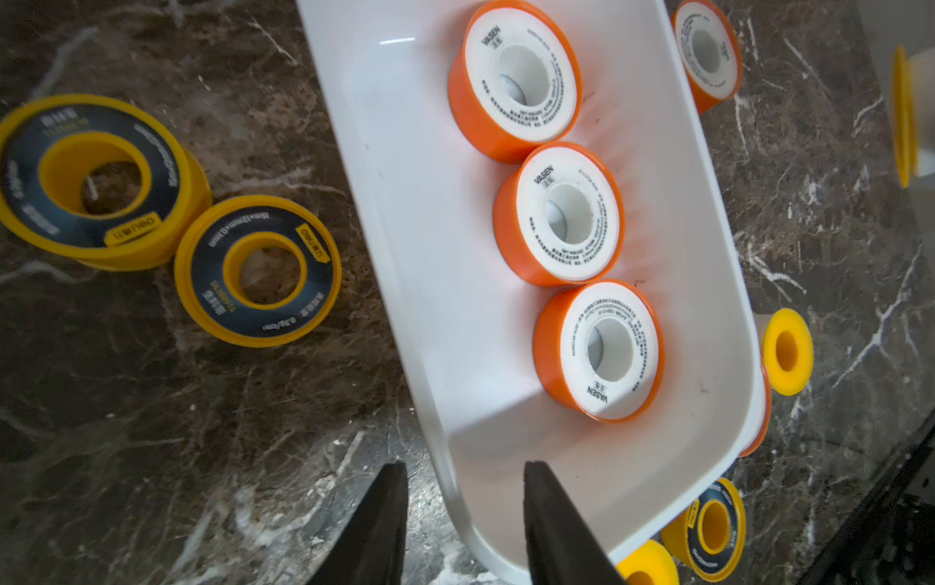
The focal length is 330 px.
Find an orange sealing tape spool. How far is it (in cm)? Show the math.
Position in the image: (514, 78)
Edge pixels: (452, 113), (569, 43)
Span in pixels = √((569 − 452)² + (113 − 43)²) = 136 px
Physical span ≈ 7.7 cm
Depth = focal length × physical span ÷ span in pixels = 330 × 7.7 ÷ 136 = 18.7 cm
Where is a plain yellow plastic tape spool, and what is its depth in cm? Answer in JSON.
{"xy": [105, 242], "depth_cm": 11.2}
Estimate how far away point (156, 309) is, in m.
0.13
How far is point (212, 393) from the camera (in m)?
0.13
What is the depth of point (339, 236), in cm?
15.6
